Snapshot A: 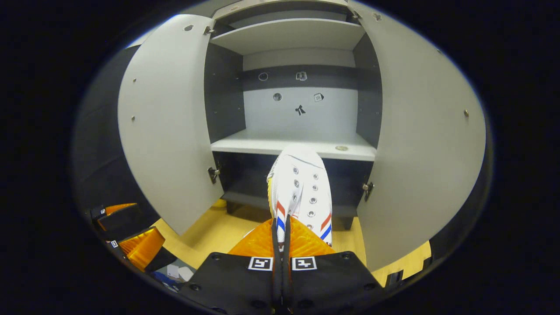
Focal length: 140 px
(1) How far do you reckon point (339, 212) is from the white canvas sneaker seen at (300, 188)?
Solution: roughly 281 millimeters
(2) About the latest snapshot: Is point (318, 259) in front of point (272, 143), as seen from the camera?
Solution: yes
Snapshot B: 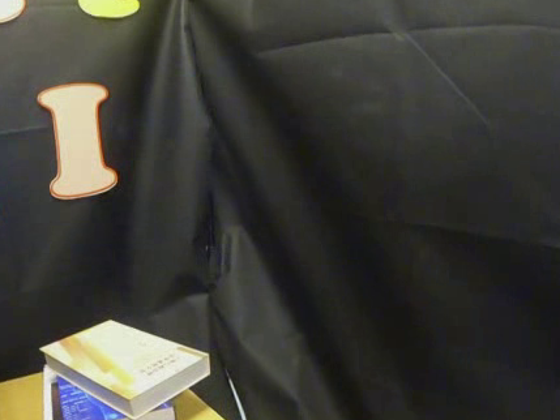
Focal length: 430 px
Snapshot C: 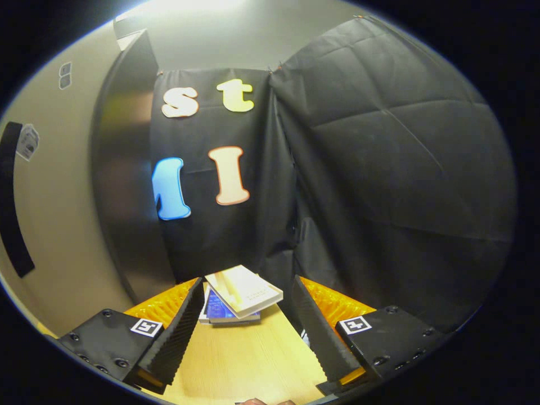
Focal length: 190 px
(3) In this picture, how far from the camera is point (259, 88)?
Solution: roughly 821 millimeters
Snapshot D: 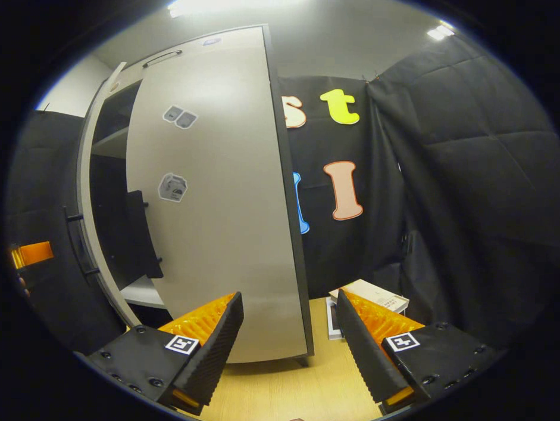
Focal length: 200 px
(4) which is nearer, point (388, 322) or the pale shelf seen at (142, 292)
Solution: point (388, 322)
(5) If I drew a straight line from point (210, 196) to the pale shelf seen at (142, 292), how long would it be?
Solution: roughly 404 millimeters
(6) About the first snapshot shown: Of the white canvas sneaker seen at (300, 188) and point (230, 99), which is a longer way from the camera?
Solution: point (230, 99)
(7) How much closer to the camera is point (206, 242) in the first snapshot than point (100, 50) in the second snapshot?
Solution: 504 millimeters
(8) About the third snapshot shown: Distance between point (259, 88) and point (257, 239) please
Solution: roughly 951 millimeters
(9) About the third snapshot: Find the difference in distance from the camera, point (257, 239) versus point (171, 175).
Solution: roughly 227 millimeters
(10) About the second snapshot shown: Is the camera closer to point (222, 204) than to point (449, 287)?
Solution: no
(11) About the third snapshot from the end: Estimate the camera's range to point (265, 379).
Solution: roughly 884 millimeters
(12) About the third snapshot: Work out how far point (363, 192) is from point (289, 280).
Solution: roughly 618 millimeters
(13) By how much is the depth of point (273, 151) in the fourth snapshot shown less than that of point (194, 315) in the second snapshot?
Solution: 696 millimeters
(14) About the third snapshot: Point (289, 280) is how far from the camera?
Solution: roughly 838 millimeters
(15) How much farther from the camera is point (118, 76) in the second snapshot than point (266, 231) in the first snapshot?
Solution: 778 millimeters
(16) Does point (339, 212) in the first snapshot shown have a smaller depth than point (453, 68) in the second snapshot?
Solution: yes
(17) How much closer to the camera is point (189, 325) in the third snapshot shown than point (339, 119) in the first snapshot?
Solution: 430 millimeters
